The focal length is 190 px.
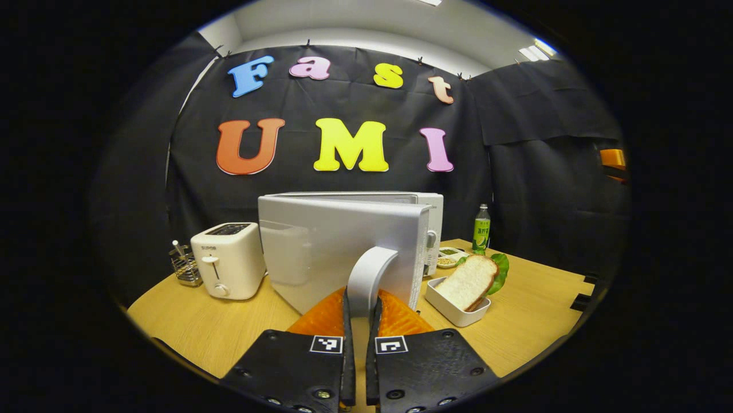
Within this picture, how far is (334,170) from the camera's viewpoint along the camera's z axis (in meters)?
0.749

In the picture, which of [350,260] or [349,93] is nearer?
[350,260]

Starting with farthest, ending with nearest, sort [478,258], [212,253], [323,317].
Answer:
[478,258]
[212,253]
[323,317]

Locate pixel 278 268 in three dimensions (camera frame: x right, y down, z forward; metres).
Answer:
(-0.136, 0.105, 0.255)

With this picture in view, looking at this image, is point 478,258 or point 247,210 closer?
point 478,258

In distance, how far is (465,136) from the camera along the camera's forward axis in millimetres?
918

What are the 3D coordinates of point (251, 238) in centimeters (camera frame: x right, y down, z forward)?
(-25.0, 7.2, 34.9)

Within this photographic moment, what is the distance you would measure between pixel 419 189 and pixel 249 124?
85.7cm

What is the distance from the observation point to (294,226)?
194mm

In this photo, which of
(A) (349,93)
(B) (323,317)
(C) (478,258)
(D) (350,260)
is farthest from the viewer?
(A) (349,93)

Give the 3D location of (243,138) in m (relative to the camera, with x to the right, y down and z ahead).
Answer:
(-0.508, -0.341, 0.601)

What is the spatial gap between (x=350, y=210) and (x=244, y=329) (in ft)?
0.965

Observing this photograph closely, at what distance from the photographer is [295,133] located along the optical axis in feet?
2.245

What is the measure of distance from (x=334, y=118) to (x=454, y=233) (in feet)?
2.997

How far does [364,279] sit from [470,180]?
106.2 centimetres

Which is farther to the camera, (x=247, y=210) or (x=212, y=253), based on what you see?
(x=247, y=210)

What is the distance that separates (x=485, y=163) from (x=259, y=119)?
4.218ft

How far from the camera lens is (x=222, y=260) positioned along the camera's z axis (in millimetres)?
251

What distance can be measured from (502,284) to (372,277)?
27.6cm

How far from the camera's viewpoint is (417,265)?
120mm

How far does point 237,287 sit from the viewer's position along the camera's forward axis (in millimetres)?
268

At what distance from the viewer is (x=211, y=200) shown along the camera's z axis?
0.563 meters

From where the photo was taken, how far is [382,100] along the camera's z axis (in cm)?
79.0
